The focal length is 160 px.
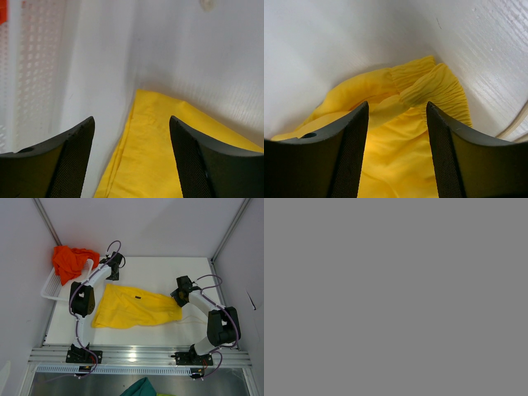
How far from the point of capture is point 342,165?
0.087 meters

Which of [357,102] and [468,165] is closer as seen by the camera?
[468,165]

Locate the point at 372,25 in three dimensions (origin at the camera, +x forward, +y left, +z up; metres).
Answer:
(0.207, 0.040, 0.091)

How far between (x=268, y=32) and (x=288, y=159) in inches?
12.23

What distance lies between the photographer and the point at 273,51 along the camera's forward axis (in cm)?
27.8

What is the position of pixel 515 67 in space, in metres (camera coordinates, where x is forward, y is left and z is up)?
(0.178, -0.114, 0.032)

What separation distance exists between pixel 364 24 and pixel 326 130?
0.539 ft

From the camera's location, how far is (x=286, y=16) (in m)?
0.245

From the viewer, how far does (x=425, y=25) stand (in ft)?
0.616

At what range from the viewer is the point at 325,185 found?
70 millimetres

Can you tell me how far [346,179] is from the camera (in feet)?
0.308

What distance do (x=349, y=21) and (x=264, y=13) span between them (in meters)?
0.151

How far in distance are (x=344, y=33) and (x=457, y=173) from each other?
0.216m

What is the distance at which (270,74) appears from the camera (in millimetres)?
302

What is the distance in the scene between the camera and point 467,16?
0.568 ft

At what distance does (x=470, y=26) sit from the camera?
176 millimetres

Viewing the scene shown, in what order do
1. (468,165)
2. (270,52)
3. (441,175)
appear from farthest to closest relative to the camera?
(270,52) > (441,175) > (468,165)

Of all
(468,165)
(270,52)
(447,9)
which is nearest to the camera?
(468,165)

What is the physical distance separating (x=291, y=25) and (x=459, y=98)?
10.28 inches

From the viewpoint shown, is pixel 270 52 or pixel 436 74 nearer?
pixel 436 74

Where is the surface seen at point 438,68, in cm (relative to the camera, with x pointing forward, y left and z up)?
(18.1, -3.6, 3.3)

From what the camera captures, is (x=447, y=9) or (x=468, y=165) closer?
(x=468, y=165)
